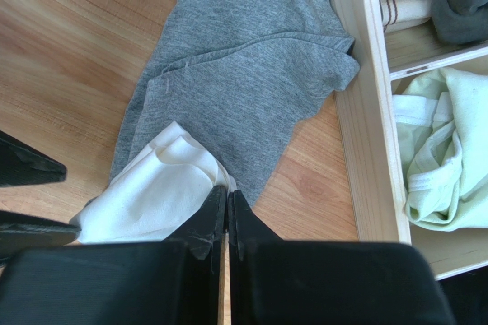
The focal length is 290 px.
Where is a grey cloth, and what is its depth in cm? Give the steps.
Pixel: (249, 64)
Endpoints: (141, 75), (319, 107)
Size in the image = √((319 − 141)² + (107 − 75)²) = 181 px
True size ≈ 10.3 cm
Depth = focal length × true size ÷ size in the image = 290 × 10.3 ÷ 181 = 16.5 cm
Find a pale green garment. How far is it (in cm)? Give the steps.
Pixel: (460, 125)
Endpoints: (458, 70), (458, 228)
Size in the image = 228 − 70 = 158 px
True size ≈ 7.8 cm
Depth = focal length × true size ÷ size in the image = 290 × 7.8 ÷ 158 = 14.3 cm
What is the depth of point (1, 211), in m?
0.103
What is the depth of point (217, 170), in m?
0.143
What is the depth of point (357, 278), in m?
0.032
